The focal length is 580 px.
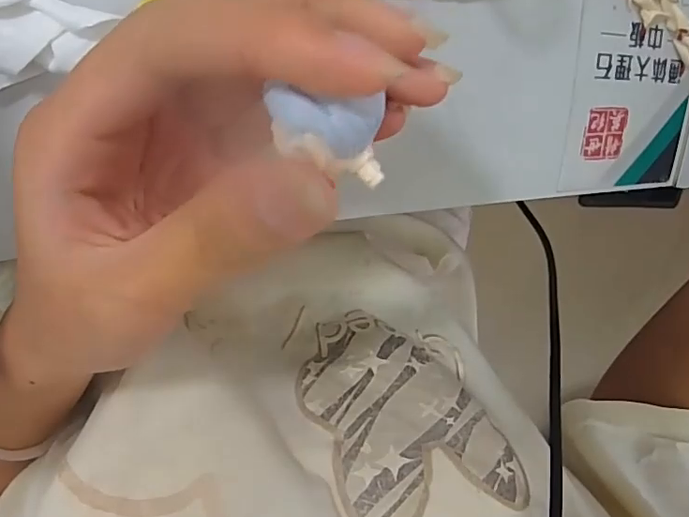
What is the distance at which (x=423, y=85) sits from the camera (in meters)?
0.111

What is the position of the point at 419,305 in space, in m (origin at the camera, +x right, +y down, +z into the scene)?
(0.042, 0.026, 0.319)

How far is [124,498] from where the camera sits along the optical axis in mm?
185

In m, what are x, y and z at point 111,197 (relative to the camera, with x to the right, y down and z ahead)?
(-0.051, -0.014, 0.119)

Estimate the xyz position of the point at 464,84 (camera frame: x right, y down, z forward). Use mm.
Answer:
(42, -58, 186)

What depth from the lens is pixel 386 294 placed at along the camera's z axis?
0.315 meters

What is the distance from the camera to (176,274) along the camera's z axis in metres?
0.111

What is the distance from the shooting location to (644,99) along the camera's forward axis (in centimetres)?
20.8

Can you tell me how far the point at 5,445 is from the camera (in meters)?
0.202

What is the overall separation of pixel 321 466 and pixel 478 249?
1.331 meters

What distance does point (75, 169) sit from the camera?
0.105m

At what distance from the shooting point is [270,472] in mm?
203

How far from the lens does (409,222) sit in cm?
35.3
